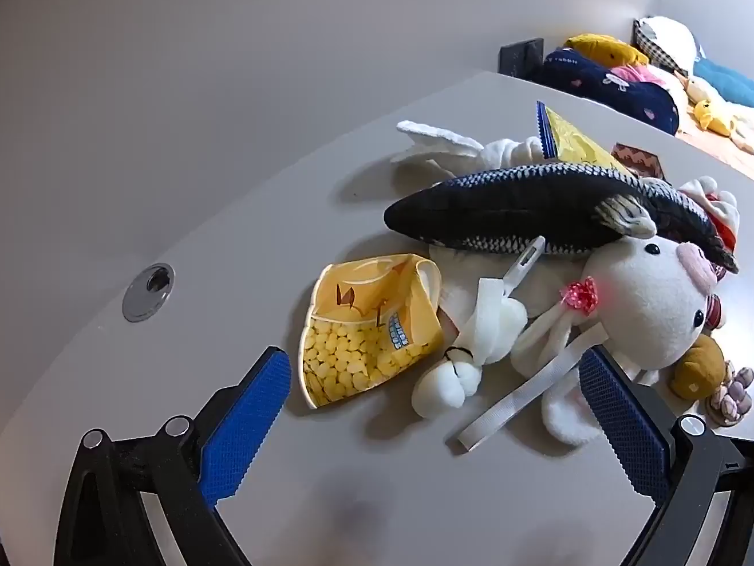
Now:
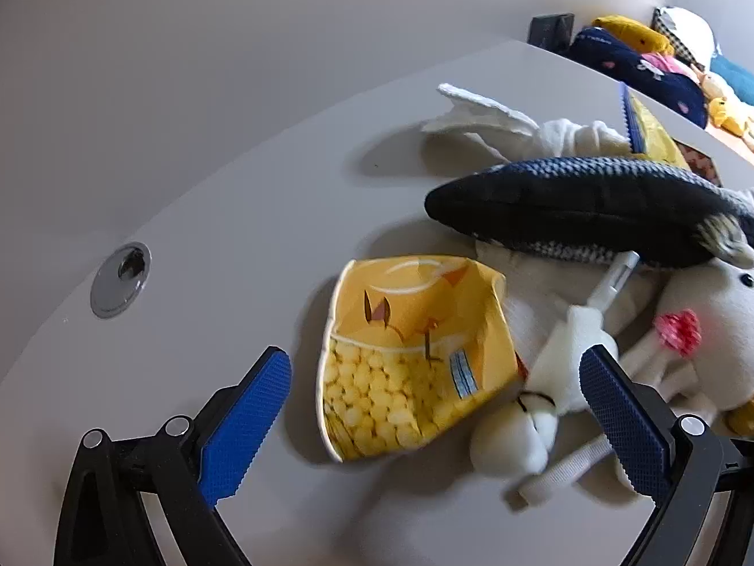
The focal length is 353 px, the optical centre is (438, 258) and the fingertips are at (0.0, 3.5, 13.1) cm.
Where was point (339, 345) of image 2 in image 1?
[317, 322]
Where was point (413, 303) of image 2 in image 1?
[371, 289]
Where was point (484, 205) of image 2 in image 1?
[424, 213]
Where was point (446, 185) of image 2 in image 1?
[398, 202]
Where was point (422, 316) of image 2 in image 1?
[376, 298]
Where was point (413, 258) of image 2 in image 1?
[374, 258]
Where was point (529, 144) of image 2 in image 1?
[474, 163]
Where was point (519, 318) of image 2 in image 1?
[457, 300]
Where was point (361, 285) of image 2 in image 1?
[335, 280]
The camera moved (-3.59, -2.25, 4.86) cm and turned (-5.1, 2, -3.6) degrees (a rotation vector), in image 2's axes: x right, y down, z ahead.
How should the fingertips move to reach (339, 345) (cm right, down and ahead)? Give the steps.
Match in image 1: (317, 322)
Lens distortion: small
Without the rotation = (317, 322) rotated by (5.1, -2, 3.6) degrees = (302, 283)
Disparity in y = 283 - 345 = -62 px
Pixels from centre = 283 - 258 = 25 px
Depth = (focal length × move down - pixels from centre × move ahead) / disparity = (353 × (-2.25) - 25 × 4.86) / (-62) = (-794.25 - 121.5) / (-62) = -915.75 / (-62) = 14.8 cm
Right of the camera ≈ -4.4 cm
Down from the camera ≈ 3.8 cm
From the fingertips = (right, down, depth) - fingertips = (-4.4, 3.8, 14.8) - (0.0, 3.5, 13.1) = (-4.4, 0.3, 1.7) cm
Would the fingertips close on that exact spot? no
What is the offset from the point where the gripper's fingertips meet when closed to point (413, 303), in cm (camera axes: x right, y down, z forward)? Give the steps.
Match in image 1: (371, 289)
Lens distortion: small
Without the rotation = (371, 289) rotated by (5.1, -2, 3.6) degrees = (358, 253)
Disparity in x = 358 - 413 = -55 px
Pixels from centre = 358 - 438 = -80 px
Depth = (focal length × move right - pixels from centre × move ahead) / disparity = (353 × (-3.59) - (-80) × 4.86) / (-55) = (-1267.27 - (-388.8)) / (-55) = -878.47 / (-55) = 16.0 cm
Right of the camera = (x - centre x) × depth / focal length = (413 - 438) × 16.0 / 353 = -1.1 cm
Down from the camera = (y - centre y) × depth / focal length = (303 - 258) × 16.0 / 353 = 2.0 cm
From the fingertips = (right, down, depth) - fingertips = (-1.1, 2.0, 16.0) - (0.0, 3.5, 13.1) = (-1.1, -1.5, 2.9) cm
Would the fingertips close on that exact spot? no
